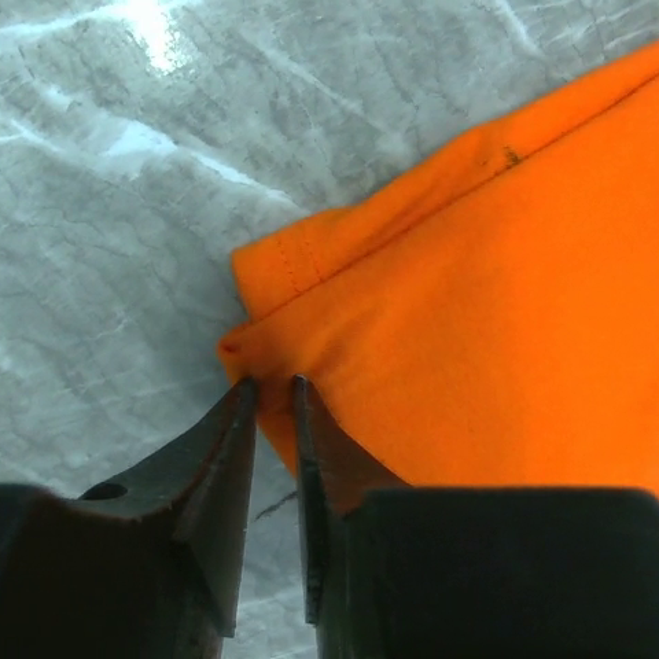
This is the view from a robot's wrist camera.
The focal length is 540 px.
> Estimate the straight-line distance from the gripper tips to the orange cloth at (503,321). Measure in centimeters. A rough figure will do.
7
